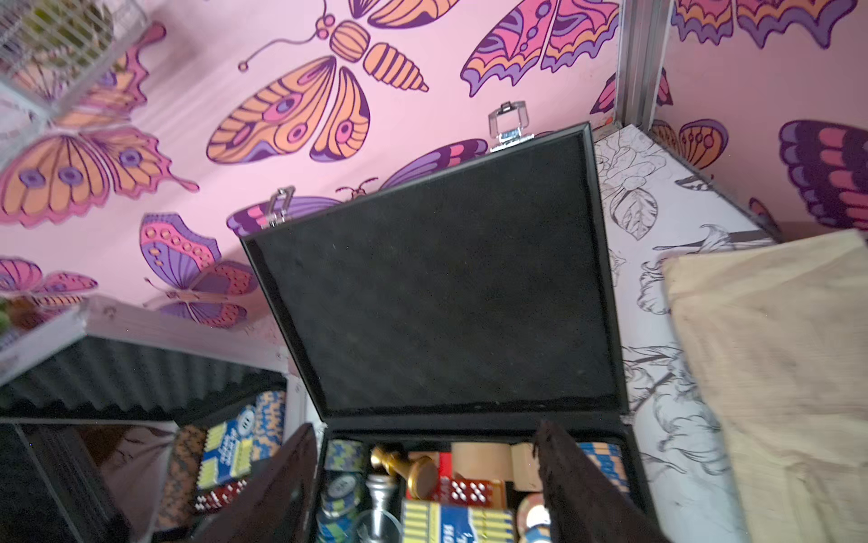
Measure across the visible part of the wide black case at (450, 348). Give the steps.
Physical span ≈ 30.2 cm
Edges: (300, 373), (617, 321)
Span in pixels = √((617 - 300)² + (373 - 321)²) = 321 px
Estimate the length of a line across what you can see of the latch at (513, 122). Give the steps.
Physical span ≈ 2.5 cm
Edges: (489, 129), (528, 119)
Span in pixels = √((528 - 489)² + (129 - 119)²) = 40 px
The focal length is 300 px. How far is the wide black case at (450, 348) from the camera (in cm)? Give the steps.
Distance from the camera = focal length · physical span / span in pixels = 300 · 30.2 / 321 = 28.2 cm
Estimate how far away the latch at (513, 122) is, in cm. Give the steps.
Distance from the camera = focal length · physical span / span in pixels = 300 · 2.5 / 40 = 18.8 cm
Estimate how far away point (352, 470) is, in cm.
30.4
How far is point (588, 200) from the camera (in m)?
0.20
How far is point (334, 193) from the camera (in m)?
0.43
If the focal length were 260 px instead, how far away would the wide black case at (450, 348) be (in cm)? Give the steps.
Distance from the camera = focal length · physical span / span in pixels = 260 · 30.2 / 321 = 24.5 cm
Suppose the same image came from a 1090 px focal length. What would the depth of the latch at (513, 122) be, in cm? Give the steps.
Distance from the camera = focal length · physical span / span in pixels = 1090 · 2.5 / 40 = 68.1 cm
